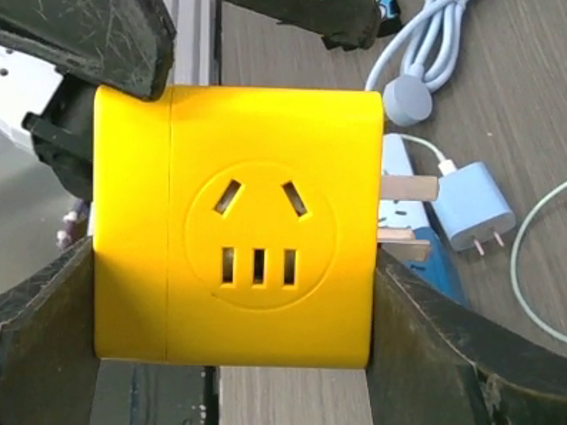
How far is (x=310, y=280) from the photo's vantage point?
0.420 ft

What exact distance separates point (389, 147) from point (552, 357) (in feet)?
1.205

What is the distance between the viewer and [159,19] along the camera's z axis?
0.360ft

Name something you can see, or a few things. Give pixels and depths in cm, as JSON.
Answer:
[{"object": "cube", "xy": [232, 247], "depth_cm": 12.6}]

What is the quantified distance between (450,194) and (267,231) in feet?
0.982

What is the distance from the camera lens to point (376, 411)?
0.130 meters

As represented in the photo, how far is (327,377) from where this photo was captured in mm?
409

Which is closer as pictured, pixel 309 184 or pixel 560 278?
pixel 309 184

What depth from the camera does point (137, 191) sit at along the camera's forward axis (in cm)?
12.3

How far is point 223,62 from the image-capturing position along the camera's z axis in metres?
0.607

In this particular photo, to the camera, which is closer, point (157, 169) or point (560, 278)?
point (157, 169)

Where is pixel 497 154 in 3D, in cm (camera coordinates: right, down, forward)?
(14.7, -4.1, 43.5)

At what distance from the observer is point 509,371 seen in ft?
0.247

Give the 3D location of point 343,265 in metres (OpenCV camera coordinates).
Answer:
(0.012, 0.011, 0.128)

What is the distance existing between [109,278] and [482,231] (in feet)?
1.023

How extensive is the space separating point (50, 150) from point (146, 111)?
325 mm

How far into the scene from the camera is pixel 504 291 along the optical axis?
389 millimetres

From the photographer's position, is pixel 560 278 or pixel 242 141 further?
pixel 560 278
